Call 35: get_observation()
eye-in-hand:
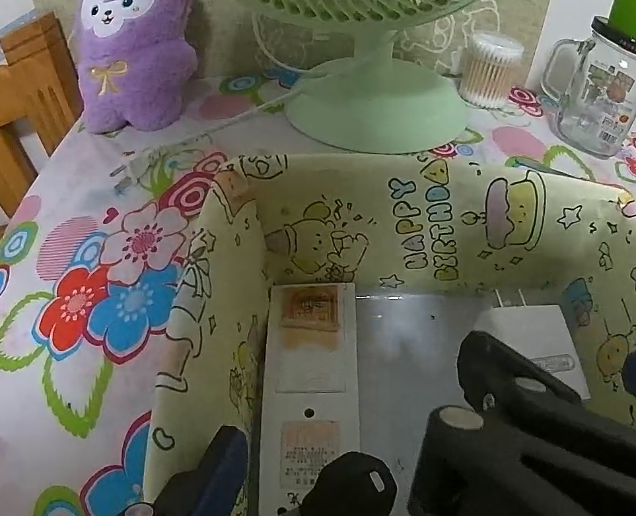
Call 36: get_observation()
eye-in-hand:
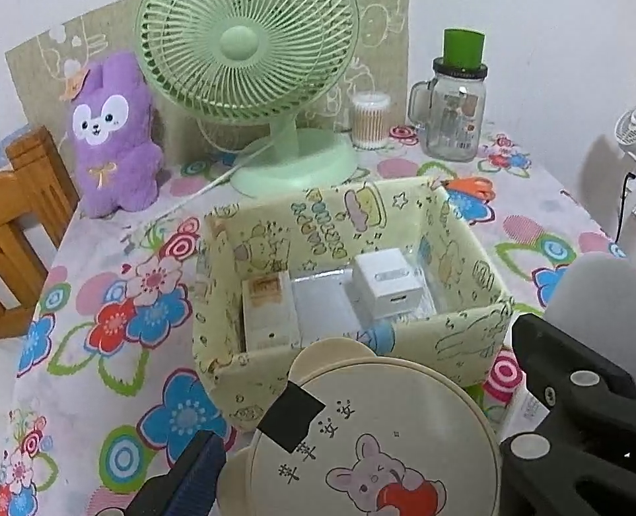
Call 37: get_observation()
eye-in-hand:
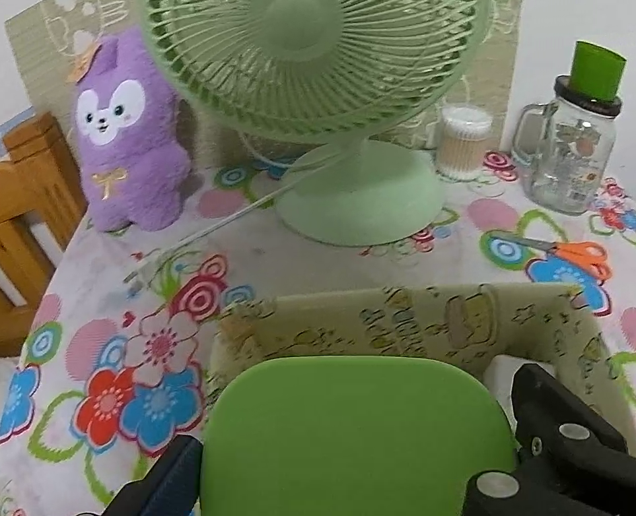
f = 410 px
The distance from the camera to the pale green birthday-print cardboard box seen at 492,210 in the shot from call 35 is seven inches.
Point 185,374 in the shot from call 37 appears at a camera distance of eleven inches.
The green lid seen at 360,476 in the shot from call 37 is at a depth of four inches.
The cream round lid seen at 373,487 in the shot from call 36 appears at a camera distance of four inches.
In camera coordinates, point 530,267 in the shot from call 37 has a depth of thirteen inches.
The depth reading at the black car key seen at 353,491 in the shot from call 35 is five inches.
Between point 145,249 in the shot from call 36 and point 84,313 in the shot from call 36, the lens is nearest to point 84,313 in the shot from call 36.
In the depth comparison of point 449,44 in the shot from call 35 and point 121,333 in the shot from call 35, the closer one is point 121,333 in the shot from call 35.
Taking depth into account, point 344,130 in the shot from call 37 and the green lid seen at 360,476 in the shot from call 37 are ten inches apart.
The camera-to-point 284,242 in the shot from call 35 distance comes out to eight inches.
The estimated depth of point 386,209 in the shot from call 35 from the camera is seven inches.
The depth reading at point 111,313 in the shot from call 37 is fourteen inches.
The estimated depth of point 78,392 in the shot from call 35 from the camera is eight inches.
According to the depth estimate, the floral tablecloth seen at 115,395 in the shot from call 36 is twelve inches from the camera.
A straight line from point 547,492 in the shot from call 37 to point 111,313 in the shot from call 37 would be fifteen inches long.
